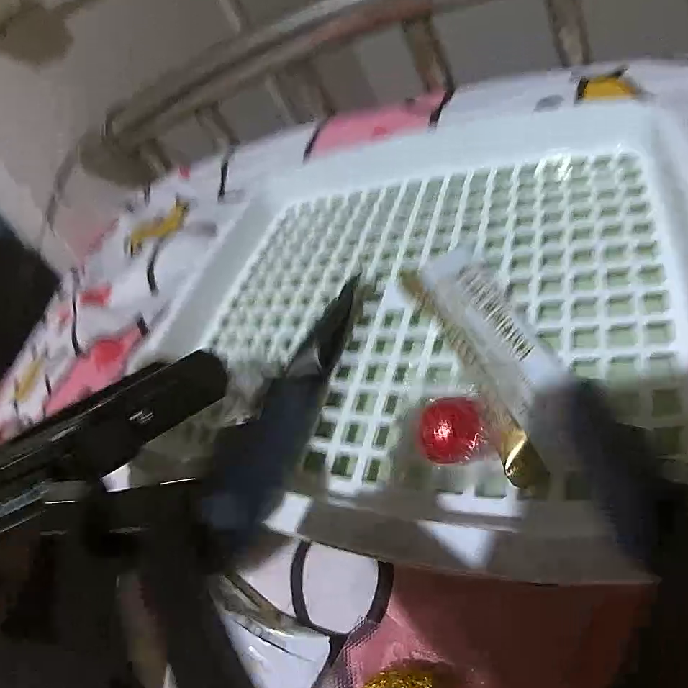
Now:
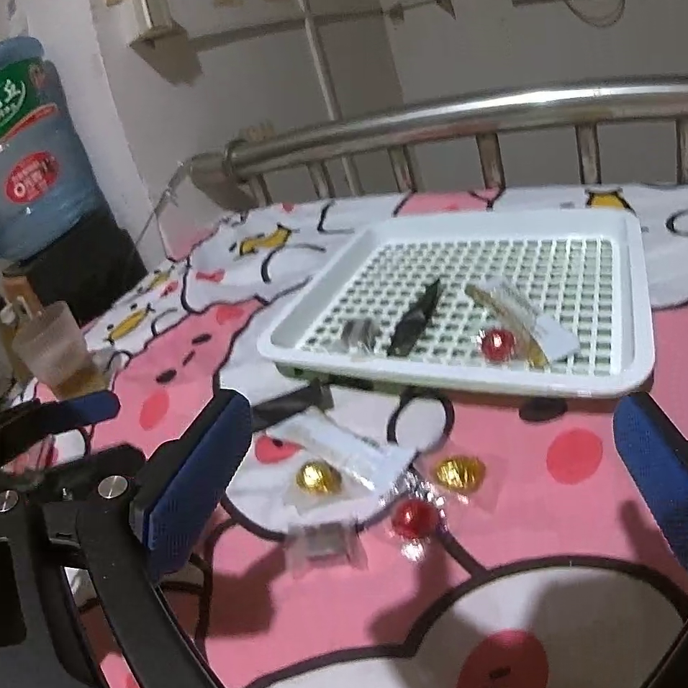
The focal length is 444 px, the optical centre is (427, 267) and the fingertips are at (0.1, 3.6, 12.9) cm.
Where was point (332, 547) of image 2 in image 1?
out of view
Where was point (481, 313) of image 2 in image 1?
[424, 334]
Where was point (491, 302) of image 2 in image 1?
[439, 314]
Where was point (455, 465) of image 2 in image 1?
out of view
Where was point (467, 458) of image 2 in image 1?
[415, 672]
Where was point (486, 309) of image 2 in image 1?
[432, 326]
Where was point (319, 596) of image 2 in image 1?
out of view
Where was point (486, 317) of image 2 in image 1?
[433, 343]
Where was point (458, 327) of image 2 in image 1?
[387, 371]
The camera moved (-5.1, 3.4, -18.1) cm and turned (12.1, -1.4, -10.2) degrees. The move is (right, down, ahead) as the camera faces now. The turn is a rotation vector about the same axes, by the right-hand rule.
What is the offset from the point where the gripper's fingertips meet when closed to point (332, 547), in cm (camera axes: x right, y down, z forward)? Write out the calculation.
In image 1: out of view, so can't triangulate
Depth by eye ≈ 20.5 cm
Right of the camera ≈ -5.2 cm
Down from the camera ≈ 15.4 cm
From the fingertips = (right, down, depth) - fingertips = (-5.2, 15.4, 20.5) - (0.1, 3.6, 12.9) = (-5.3, 11.8, 7.6) cm
Between the fingers? no
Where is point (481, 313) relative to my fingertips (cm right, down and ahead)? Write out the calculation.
In image 1: (424, 334)
Lens distortion: small
With the camera's turn undone = (424, 334) rotated by (-12.1, 1.4, 10.2) degrees = (414, 433)
Parallax in y = 433 - 313 = 120 px
Pixels from centre = 433 - 267 = 166 px
Depth = (focal length · move down - pixels from centre · move ahead) / parallax = (444 · 3.4 - 166 · (-18.1)) / 120 = (1509.6 - (-3004.6)) / 120 = 4514.2 / 120 = 37.6 cm
Right of the camera = (x - centre x) · depth / focal length = (481 - 427) · 37.6 / 444 = 4.6 cm
Down from the camera = (y - centre y) · depth / focal length = (313 - 267) · 37.6 / 444 = 3.9 cm
From the fingertips = (right, down, depth) - fingertips = (4.6, 3.9, 37.6) - (0.1, 3.6, 12.9) = (4.5, 0.3, 24.7) cm
Between the fingers? no
